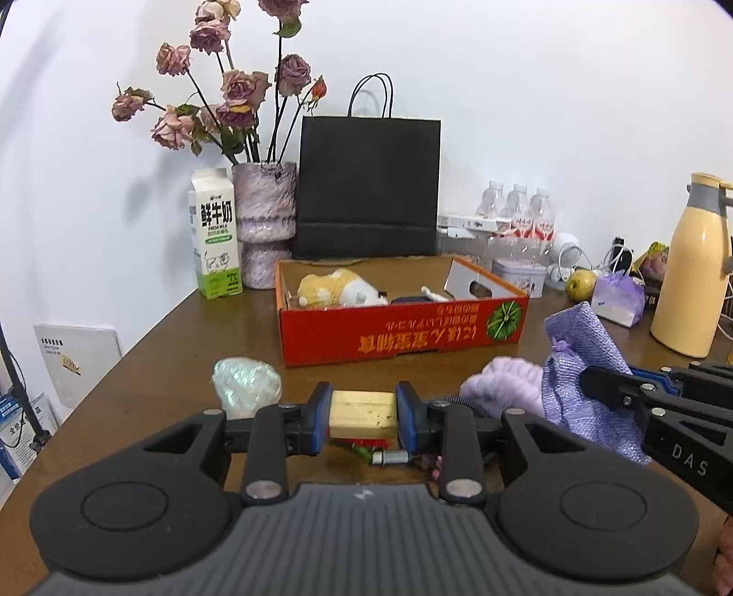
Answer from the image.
Operator: how far apart the point at [540, 106] and the point at [409, 133]
Answer in m. Just the number.
Robot: 0.377
Operator: how far apart the point at [358, 109] and the point at [130, 216]
Answer in m. Just the number.
Robot: 0.588
Operator: how far apart the point at [143, 151] and the point at [325, 242]
Answer in m. Just the number.
Robot: 0.508
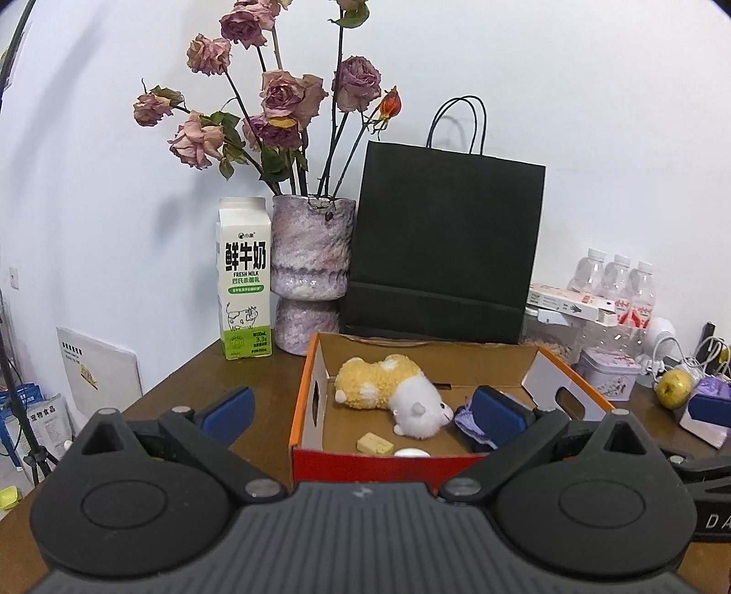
Operator: how far apart the point at [278, 447] and the point at [380, 473]
Answer in m. Just the number.
Robot: 0.136
Operator: how far apart the point at [580, 357] and the point at [196, 183]
Answer in m. Just the number.
Robot: 0.770
Operator: how far apart the point at [404, 245] and the point at [321, 184]
Answer in m. Just the number.
Robot: 0.138
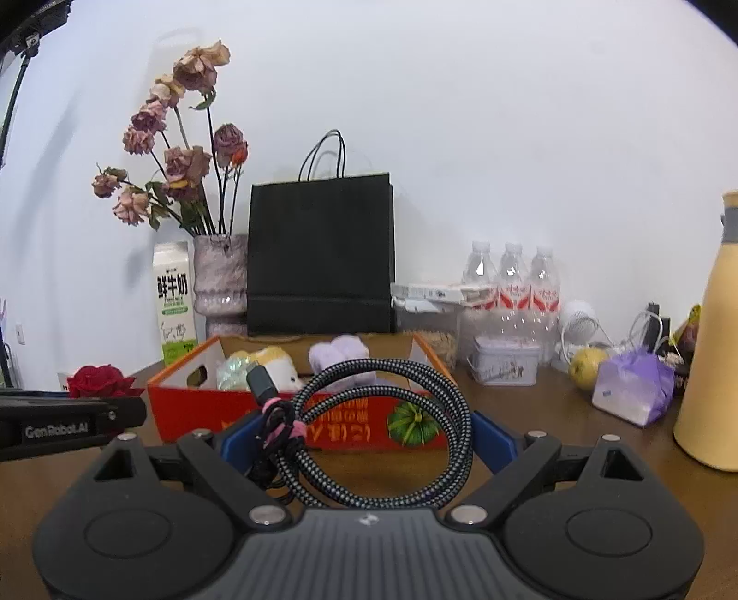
Operator: how far apart the point at [149, 297] and the point at [106, 183]
Answer in m. Just the number.
Robot: 0.329
Operator: how far apart the point at [482, 363] and the point at [557, 323]
Answer in m. Just the number.
Robot: 0.191
Operator: how far apart the point at [192, 170] and the point at [619, 505]
Answer in m. Just the number.
Robot: 0.598
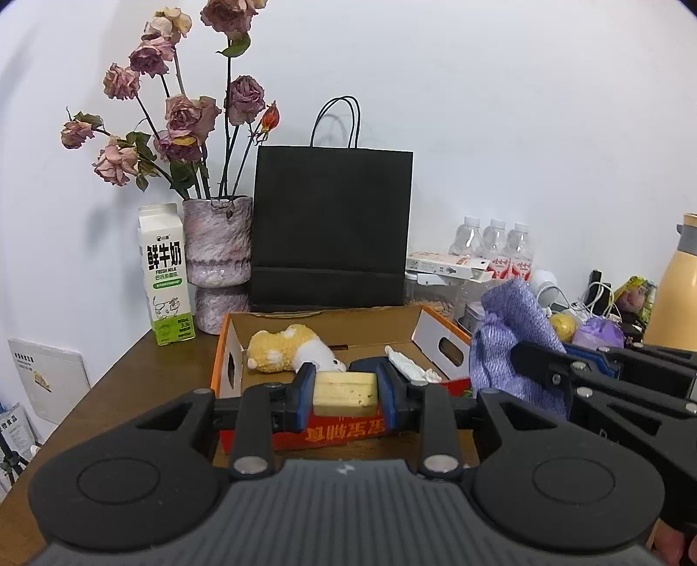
Operator: how far apart the point at [535, 325] and the point at [412, 149]
Answer in m. Just the number.
Robot: 0.517
Operator: how far apart the point at [128, 371] and the point at [451, 39]
Answer in m. Just the number.
Robot: 0.853
Operator: how far apart the point at [148, 292] and the point at [238, 171]
Answer in m. Just the number.
Robot: 0.281
